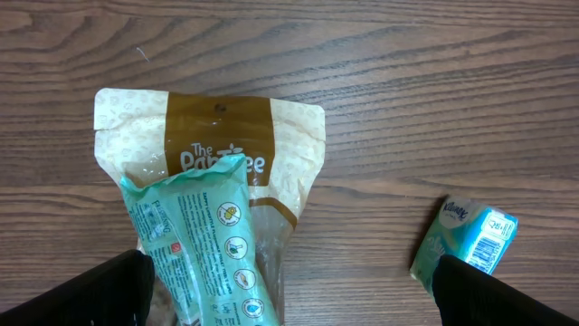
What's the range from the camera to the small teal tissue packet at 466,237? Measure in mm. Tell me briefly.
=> Roughly 196 millimeters.
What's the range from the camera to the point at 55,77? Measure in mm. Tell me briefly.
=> Roughly 209 millimeters.
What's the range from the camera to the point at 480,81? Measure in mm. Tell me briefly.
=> Roughly 236 millimeters.
